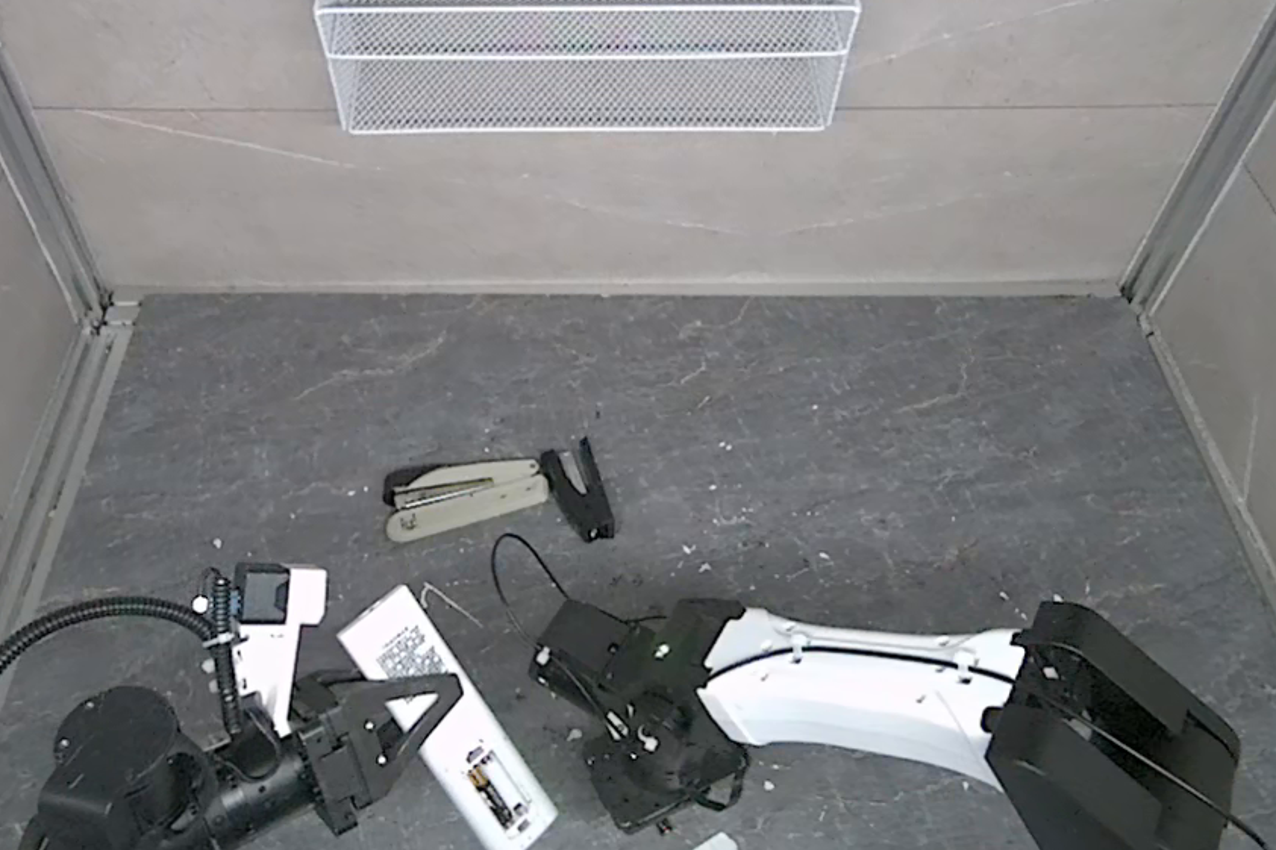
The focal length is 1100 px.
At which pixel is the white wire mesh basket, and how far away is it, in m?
(411, 46), 0.898 m
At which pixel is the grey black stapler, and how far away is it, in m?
(428, 497), 1.036 m
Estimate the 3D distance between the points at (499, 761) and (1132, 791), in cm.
35.1
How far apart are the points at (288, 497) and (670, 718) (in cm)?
54.1
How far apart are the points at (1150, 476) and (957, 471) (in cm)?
19.2
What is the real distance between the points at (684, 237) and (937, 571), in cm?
44.3
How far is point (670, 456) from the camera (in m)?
1.094
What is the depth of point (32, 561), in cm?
103.8
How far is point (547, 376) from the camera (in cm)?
115.7
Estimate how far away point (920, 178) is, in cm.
115.1
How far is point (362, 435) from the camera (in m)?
1.108
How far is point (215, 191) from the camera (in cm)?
116.0
